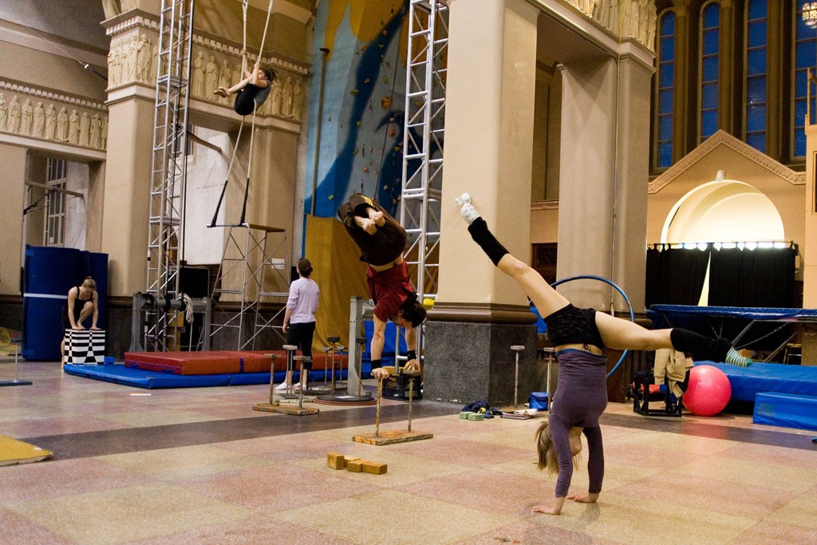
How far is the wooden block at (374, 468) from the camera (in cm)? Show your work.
Opposite edges: (362, 466), (387, 470)
True size ≈ 20.4 cm
Apparent size = √((387 - 362)² + (470 - 466)²) = 25 px
Focal length ≈ 730 px
Distance = focal length × true size / apparent size = 730 × 20.4 / 25 = 595.7 cm
